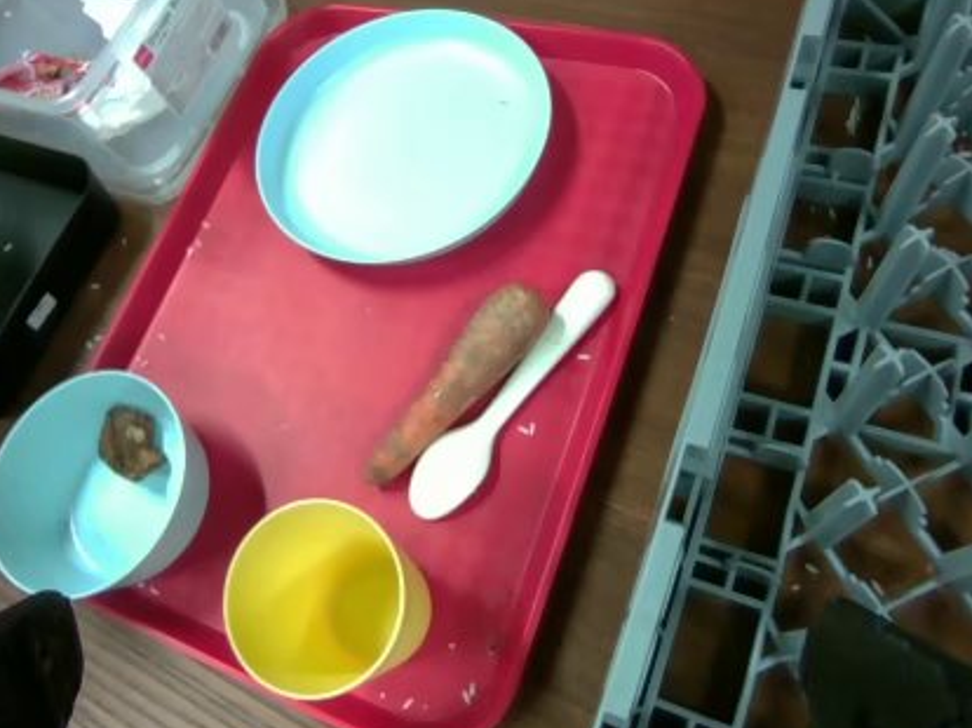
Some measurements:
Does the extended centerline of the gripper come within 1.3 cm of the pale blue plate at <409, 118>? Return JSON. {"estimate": false}
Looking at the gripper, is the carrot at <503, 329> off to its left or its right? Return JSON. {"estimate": "right"}
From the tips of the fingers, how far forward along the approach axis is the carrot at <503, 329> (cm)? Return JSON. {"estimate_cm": 27.7}
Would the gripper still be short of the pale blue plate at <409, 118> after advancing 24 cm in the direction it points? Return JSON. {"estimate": true}
